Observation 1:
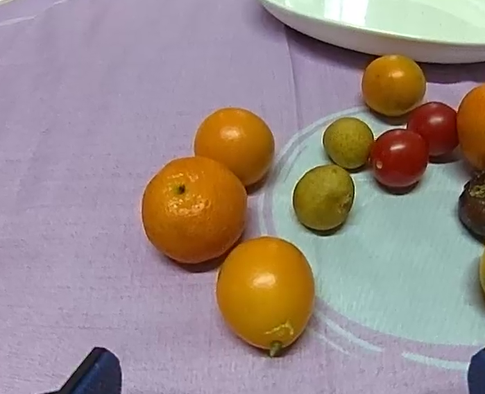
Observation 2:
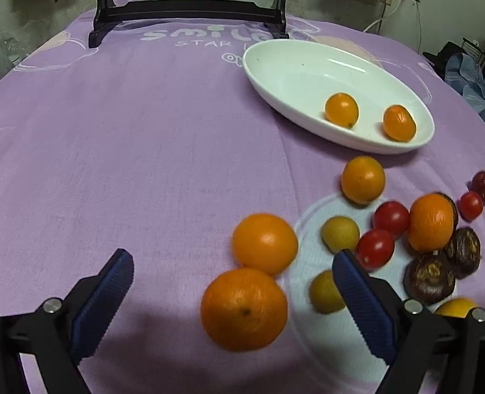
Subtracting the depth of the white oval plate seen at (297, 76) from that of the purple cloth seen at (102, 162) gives -138 mm.
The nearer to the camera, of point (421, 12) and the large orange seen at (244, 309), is the large orange seen at (244, 309).
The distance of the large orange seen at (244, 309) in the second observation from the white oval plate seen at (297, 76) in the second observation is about 317 mm.
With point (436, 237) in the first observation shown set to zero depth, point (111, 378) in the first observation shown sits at -74 mm.
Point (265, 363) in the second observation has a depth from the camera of 126 mm.
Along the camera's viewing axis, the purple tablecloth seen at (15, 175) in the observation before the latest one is 232 mm out.
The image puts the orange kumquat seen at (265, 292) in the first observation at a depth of 135 mm.
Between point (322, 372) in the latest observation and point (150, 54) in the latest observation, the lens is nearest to point (322, 372) in the latest observation.
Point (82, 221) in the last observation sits 161 mm from the camera.
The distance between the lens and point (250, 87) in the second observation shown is 291 mm.
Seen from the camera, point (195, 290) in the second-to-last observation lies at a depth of 170 mm.
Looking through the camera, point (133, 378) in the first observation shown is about 145 mm away.
